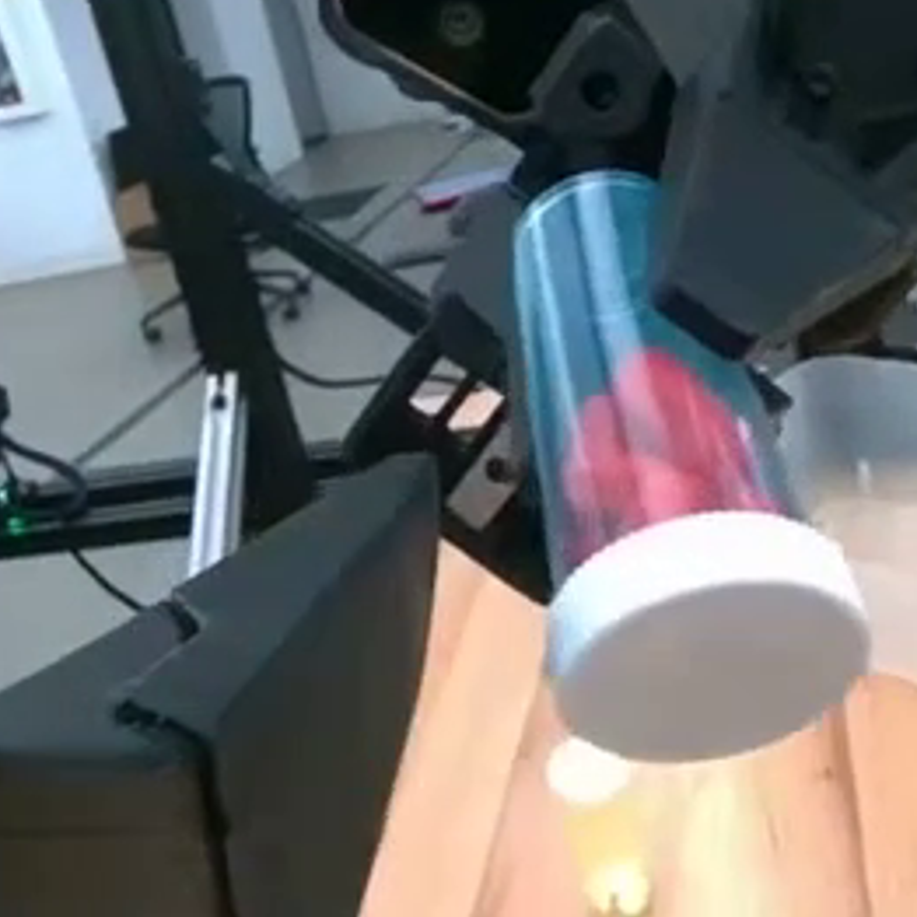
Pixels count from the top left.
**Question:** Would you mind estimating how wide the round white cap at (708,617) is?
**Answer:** 28 mm

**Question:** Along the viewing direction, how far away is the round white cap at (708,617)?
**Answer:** 98 mm

